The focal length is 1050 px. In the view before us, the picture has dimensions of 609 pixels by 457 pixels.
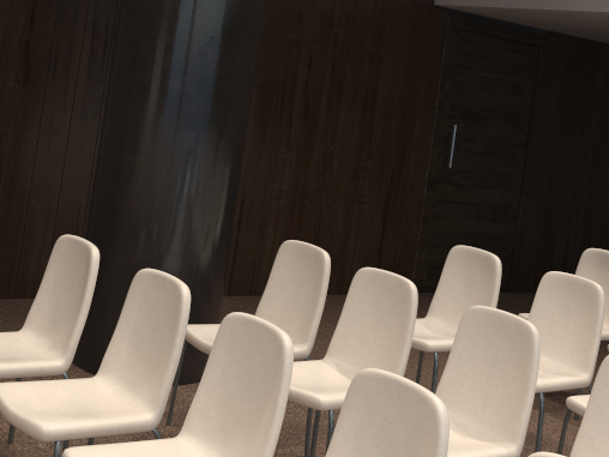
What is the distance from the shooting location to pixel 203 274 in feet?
18.5

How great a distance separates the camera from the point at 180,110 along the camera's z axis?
17.7 ft

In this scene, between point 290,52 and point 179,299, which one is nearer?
point 179,299

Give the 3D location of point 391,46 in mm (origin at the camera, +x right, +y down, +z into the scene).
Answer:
(721, -1488, 8584)

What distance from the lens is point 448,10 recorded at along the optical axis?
29.4 feet

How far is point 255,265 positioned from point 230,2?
3.09m

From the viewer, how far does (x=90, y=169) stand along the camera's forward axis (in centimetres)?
706

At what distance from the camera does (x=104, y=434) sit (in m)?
3.54

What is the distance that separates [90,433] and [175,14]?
2.52m

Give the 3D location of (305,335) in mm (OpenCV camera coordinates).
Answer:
(-1, 468, 4923)

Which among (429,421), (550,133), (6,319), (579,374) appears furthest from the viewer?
(550,133)

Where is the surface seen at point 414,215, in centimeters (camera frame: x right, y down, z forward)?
(93, -12, 912)

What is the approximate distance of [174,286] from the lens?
3764 millimetres

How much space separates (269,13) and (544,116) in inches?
135

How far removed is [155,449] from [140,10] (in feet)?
8.92

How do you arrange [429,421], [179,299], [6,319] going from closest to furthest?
[429,421] < [179,299] < [6,319]

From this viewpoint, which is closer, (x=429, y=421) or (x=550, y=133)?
(x=429, y=421)

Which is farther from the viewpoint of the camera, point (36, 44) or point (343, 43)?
point (343, 43)

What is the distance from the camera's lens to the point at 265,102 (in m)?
7.88

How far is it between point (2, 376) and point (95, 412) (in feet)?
1.58

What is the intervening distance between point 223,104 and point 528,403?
231 centimetres

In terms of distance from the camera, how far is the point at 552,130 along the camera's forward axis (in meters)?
10.1

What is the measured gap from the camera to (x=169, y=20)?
533 cm
